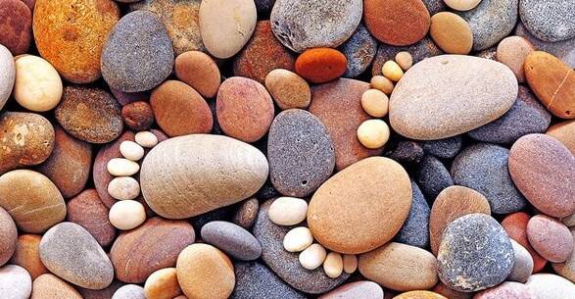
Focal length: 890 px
The real-world distance between the dark gray stone at (299,153) and point (440,27) is approximately 5 in.
Looking through the camera, the rock at (200,174) is about 24 in away.
From the rock at (200,174) to the cream colored pebble at (288,211) it is 3 in.
The cream colored pebble at (288,211) has a depth from the camera of 25 in.
The depth of point (545,124) is 25 in.
Measured point to point, the pebble at (451,96) and point (319,50) are 4 in apart.
The pebble at (451,96) is at a depth of 25 in.
In this image, the depth of the dark gray stone at (299,153) is roughly 25 in.
